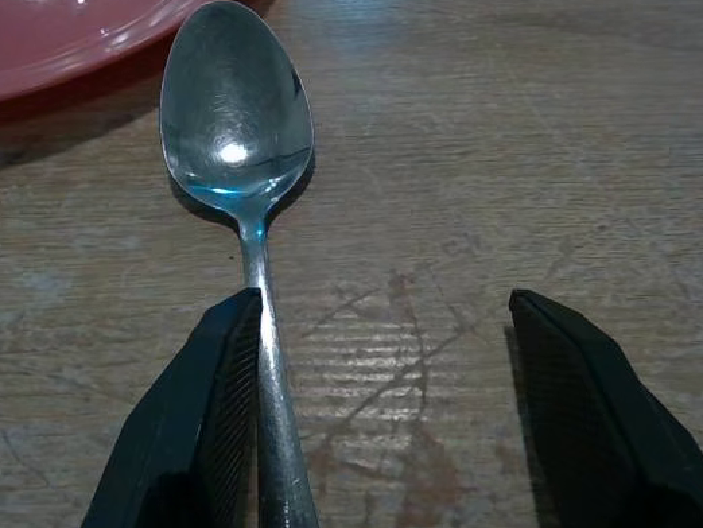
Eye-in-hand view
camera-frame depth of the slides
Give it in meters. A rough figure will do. This photo doesn't show any slides.
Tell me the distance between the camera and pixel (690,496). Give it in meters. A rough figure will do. It's 0.07 metres away.
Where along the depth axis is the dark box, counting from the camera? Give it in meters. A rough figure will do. I can't spot any dark box.
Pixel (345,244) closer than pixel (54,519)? No
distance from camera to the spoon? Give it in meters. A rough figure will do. Depth: 0.13 metres.
